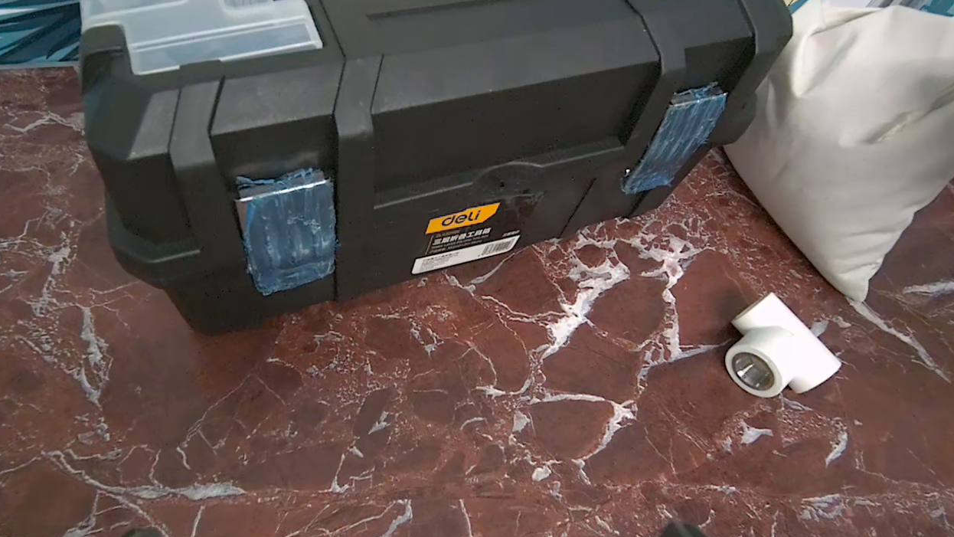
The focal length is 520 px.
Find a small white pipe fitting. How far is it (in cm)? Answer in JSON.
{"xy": [779, 358], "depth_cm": 34.8}
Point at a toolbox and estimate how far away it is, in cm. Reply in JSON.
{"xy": [396, 73], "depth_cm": 23.8}
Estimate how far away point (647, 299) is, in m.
0.403
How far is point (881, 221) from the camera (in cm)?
38.3
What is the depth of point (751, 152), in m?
0.447
